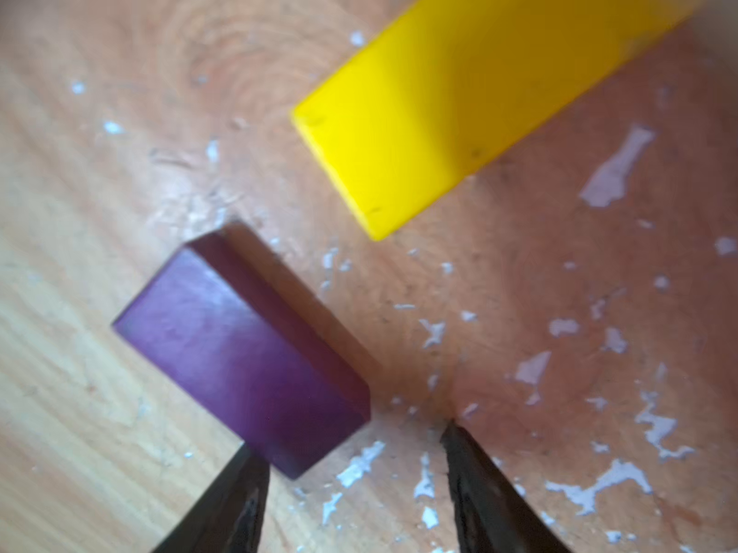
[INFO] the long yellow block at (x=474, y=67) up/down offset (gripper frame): up 9.4 cm
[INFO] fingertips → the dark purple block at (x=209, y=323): 5.8 cm
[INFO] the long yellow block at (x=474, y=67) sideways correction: right 2.1 cm
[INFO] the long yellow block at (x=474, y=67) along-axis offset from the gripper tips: 0.6 cm
